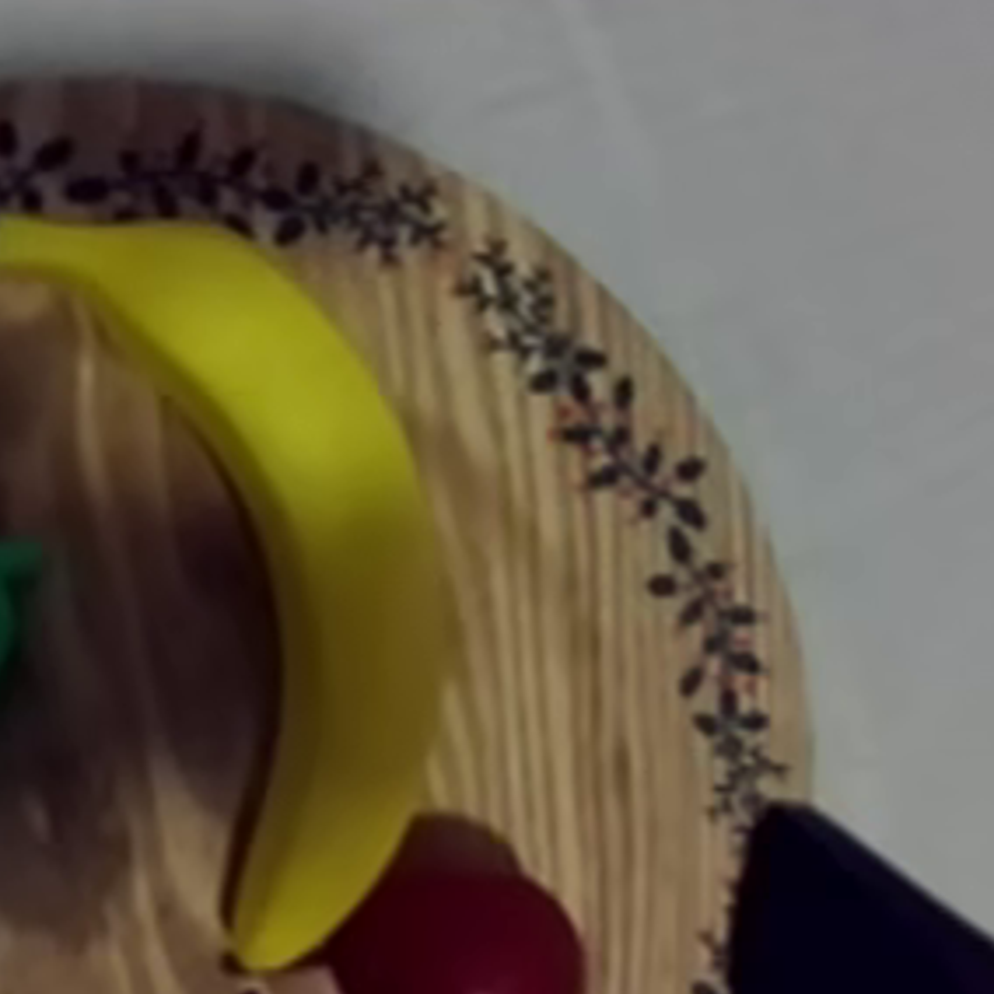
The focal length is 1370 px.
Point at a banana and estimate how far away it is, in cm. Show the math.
Pixel: (243, 351)
Endpoints: (153, 226), (383, 872)
Size in pixels = √((383 − 153)² + (872 − 226)²) = 686 px
Real size ≈ 12.6 cm
Depth = focal length × real size / size in pixels = 1370 × 12.6 / 686 = 25.2 cm
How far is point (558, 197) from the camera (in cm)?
28.8
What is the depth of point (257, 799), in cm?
27.0
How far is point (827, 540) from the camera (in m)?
0.316
